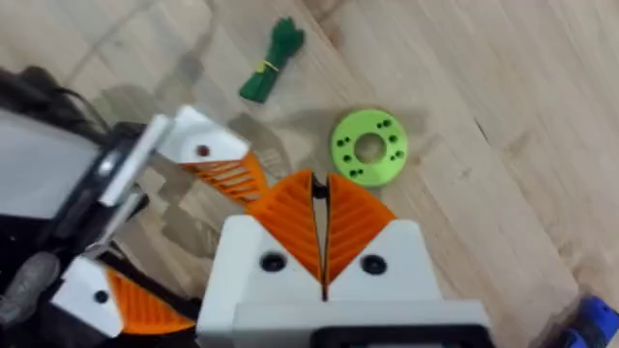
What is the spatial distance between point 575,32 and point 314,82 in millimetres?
308

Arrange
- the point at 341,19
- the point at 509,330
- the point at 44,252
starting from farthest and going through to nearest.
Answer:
the point at 509,330 → the point at 341,19 → the point at 44,252

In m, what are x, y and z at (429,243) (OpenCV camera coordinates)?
(0.146, 0.093, 0.446)

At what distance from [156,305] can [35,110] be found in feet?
0.522

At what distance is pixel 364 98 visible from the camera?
1.364 feet

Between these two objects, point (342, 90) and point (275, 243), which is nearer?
point (275, 243)

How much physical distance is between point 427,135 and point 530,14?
0.179 meters

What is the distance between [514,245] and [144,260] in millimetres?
469

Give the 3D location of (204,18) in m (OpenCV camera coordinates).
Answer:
(-0.123, -0.170, 0.399)

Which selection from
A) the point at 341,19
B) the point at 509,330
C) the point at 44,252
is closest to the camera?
the point at 44,252

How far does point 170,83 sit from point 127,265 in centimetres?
22.3

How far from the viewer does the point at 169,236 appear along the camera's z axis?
44.3 cm

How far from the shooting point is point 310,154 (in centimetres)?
42.6

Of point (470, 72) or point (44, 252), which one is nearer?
point (44, 252)

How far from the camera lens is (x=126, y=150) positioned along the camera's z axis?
0.230 m

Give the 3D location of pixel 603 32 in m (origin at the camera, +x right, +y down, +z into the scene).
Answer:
(0.336, -0.159, 0.410)

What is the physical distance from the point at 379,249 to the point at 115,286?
20.9 centimetres

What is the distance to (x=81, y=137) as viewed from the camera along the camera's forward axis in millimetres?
227

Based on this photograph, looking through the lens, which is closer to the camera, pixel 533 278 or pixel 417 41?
pixel 417 41

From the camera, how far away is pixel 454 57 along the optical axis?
1.346 ft

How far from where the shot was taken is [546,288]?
458mm

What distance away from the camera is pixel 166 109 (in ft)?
1.362

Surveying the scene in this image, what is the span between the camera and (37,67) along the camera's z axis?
0.406 meters
